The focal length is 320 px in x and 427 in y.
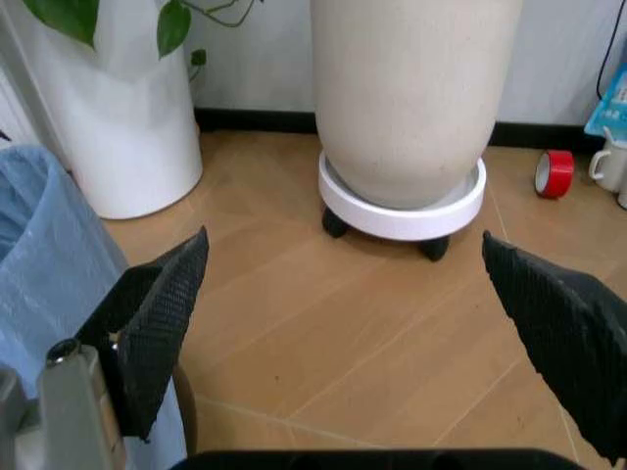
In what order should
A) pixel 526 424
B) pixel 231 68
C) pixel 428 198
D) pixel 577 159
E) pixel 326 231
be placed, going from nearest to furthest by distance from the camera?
1. pixel 526 424
2. pixel 428 198
3. pixel 326 231
4. pixel 577 159
5. pixel 231 68

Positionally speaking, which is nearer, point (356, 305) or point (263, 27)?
point (356, 305)

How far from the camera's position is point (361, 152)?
2.013ft

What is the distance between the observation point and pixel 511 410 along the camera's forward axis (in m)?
0.484

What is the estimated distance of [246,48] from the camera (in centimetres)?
111.9

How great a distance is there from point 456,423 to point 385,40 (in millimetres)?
461

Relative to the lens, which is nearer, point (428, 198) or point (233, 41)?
point (428, 198)

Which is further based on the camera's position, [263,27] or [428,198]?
[263,27]

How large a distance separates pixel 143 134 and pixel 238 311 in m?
0.442

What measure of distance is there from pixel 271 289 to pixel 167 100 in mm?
479

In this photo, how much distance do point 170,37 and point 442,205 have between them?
2.000ft

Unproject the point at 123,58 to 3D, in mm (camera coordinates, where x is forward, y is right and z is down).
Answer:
(707, -428, -304)

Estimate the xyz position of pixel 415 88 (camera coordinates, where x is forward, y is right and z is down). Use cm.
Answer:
(52.2, 17.1, -18.4)

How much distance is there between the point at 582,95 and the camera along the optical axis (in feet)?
3.079

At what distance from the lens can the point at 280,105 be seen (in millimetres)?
1182

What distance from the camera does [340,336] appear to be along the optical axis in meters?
0.592

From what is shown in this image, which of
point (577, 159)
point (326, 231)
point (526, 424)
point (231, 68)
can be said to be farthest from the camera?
point (231, 68)

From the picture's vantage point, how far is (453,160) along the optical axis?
589mm

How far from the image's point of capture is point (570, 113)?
966 millimetres

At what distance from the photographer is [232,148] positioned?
114.0cm

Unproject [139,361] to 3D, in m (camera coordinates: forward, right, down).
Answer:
(0.073, -0.041, 0.022)

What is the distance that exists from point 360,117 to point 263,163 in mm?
536

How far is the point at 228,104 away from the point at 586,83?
3.854 feet
